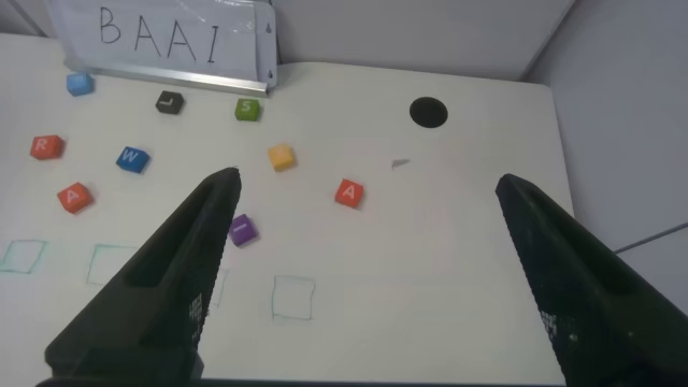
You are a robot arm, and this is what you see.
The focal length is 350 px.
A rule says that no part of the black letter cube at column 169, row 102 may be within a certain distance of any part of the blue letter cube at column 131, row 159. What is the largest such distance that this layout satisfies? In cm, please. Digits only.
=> 7.2
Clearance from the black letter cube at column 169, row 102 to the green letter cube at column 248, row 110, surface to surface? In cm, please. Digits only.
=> 8.3
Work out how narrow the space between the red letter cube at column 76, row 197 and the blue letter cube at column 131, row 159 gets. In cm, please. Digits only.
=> 4.9
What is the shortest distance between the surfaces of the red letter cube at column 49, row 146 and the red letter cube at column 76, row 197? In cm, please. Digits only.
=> 6.7
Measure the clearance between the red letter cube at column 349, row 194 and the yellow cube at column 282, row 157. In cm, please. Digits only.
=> 7.3
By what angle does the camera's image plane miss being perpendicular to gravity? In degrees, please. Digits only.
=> 25
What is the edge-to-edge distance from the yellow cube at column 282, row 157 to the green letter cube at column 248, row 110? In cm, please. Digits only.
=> 6.0
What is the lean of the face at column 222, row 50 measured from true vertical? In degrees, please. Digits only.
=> 28
